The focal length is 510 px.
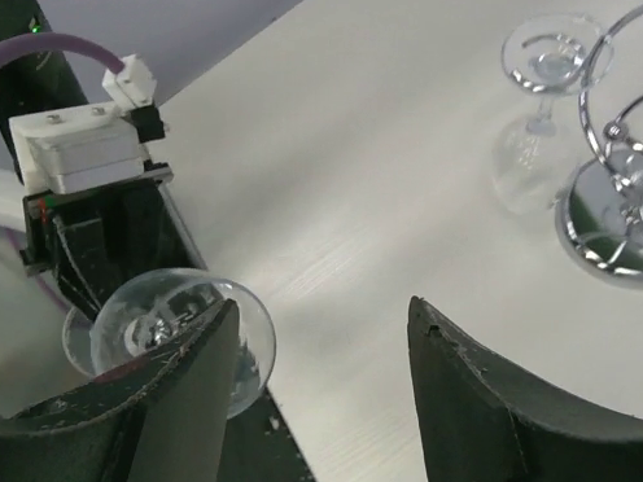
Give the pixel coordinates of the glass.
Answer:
(167, 328)

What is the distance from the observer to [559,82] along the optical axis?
329mm

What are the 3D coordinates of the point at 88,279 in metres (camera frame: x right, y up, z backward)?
(-0.135, -0.022, -0.297)

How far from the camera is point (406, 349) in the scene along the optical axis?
0.532m

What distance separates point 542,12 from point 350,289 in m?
0.428

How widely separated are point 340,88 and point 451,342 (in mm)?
623

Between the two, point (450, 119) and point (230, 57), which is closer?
point (450, 119)

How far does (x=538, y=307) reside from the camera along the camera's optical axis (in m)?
0.505

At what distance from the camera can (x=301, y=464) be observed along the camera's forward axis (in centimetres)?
52.1

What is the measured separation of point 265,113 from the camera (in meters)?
0.713

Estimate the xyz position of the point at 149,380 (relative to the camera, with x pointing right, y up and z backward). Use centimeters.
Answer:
(-2.9, -2.4, -8.7)

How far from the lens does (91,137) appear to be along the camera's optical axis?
0.231m

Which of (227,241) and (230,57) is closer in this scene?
(227,241)

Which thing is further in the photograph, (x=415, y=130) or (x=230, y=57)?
(x=230, y=57)

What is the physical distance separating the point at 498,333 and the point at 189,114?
1.735ft

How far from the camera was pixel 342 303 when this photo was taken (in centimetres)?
57.3

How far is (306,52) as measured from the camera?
730 mm

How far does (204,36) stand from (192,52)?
0.104ft
